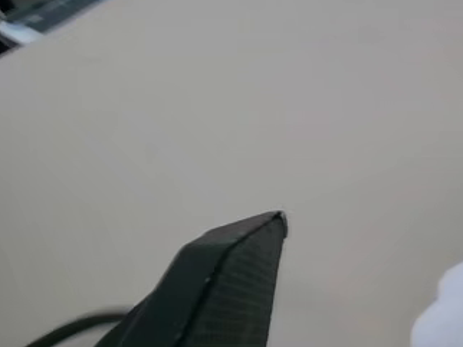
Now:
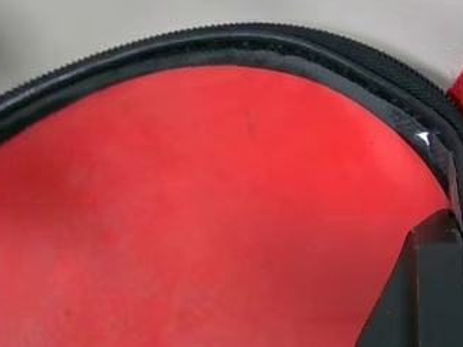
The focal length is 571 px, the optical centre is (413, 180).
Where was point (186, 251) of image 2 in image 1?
out of view
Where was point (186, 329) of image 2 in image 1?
out of view
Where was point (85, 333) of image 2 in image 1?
out of view
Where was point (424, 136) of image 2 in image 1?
out of view
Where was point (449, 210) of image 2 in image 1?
out of view
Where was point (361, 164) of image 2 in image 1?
out of view
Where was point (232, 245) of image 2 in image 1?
out of view
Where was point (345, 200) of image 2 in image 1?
out of view
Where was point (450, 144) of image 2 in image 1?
out of view
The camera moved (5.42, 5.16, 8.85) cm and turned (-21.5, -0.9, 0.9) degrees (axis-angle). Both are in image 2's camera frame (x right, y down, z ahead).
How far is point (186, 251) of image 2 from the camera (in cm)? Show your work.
In image 1: out of view, so can't triangulate
Estimated depth ≈ 12.2 cm
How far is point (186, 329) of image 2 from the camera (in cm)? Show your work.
In image 1: out of view, so can't triangulate
Estimated depth ≈ 11.5 cm
